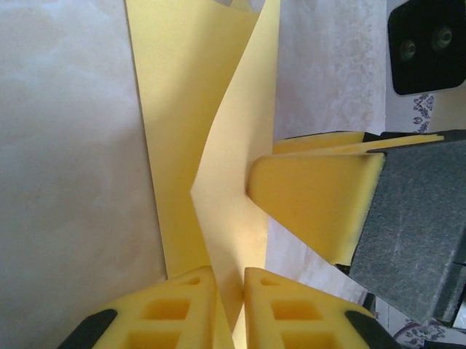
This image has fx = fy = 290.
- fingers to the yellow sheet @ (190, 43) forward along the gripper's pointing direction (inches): 2
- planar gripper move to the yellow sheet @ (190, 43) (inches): 1 to the left, 3 up
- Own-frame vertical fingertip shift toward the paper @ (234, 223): up
